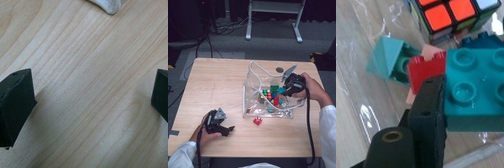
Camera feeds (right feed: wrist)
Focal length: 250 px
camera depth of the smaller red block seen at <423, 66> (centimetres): 15.7
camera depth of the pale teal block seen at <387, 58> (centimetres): 19.3
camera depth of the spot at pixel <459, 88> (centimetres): 8.9
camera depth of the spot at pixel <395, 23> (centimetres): 22.1
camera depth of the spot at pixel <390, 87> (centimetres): 21.8
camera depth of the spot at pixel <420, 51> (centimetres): 19.8
